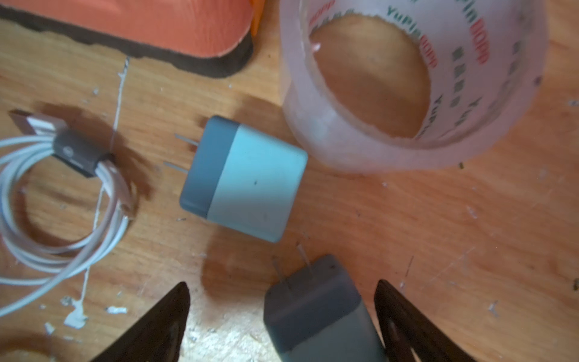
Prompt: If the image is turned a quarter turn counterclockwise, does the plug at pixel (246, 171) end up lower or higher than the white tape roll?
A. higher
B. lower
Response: B

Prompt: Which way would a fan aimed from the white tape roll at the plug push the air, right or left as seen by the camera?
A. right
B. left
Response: B

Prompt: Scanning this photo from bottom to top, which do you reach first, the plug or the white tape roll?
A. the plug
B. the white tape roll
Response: A

